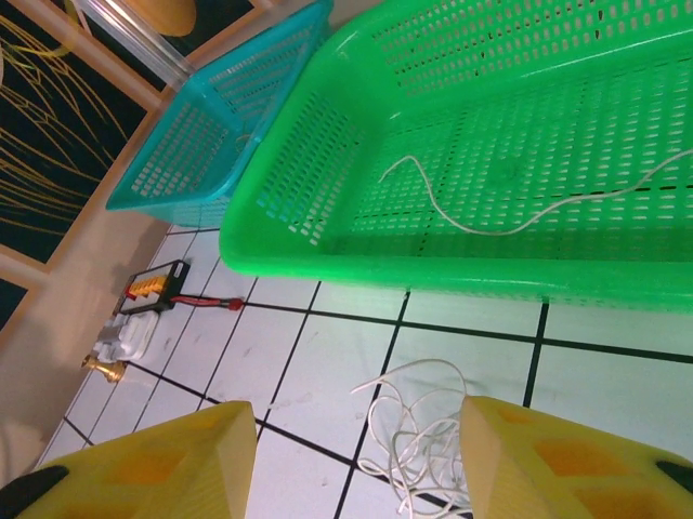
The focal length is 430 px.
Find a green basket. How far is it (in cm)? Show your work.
Location: (527, 105)
Endpoints: (256, 154), (675, 154)
Size in pixels = 675 − 256 = 419 px
Real size ≈ 29.8 cm
Distance = focal length × real size / size in pixels = 430 × 29.8 / 419 = 30.6 cm
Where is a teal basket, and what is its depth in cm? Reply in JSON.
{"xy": [181, 178], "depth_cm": 66.4}
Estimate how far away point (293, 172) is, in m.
0.384
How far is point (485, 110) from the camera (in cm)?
36.0
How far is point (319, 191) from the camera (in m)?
0.402
